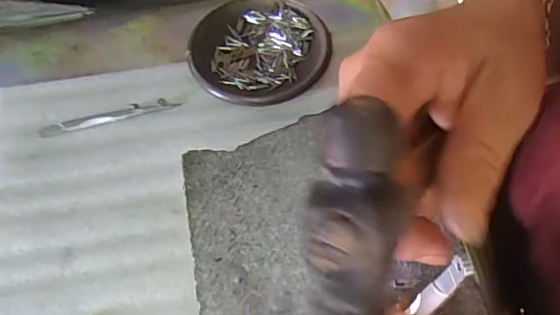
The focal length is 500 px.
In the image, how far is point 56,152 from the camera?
38.7cm

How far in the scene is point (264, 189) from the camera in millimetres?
303

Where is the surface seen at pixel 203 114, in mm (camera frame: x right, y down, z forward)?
(-60, -34, 399)

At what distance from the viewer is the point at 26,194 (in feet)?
1.217

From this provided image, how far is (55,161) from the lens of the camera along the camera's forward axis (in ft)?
1.258

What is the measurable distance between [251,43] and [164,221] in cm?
16.9

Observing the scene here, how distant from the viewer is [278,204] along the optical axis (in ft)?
0.978

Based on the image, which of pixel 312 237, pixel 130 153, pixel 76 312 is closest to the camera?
pixel 312 237

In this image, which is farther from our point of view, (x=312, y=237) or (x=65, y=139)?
(x=65, y=139)

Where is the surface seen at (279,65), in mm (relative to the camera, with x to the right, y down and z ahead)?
(0, -75, 411)

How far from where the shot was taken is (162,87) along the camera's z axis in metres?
0.412

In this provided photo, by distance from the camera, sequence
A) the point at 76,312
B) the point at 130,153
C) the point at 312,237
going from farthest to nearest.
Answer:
the point at 130,153
the point at 76,312
the point at 312,237

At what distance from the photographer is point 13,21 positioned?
48.0 centimetres

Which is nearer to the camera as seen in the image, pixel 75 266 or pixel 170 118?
pixel 75 266

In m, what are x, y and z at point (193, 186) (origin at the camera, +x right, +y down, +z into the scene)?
(-0.052, 0.017, 0.306)

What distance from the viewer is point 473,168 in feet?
0.508

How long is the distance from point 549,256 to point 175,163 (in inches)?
9.99

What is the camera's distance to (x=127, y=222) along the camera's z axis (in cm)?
35.8

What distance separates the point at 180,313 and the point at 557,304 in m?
0.219

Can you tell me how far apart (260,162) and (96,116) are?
0.163 metres

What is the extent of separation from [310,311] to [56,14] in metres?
0.376

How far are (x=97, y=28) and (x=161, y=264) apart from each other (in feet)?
0.766

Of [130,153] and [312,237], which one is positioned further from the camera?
[130,153]
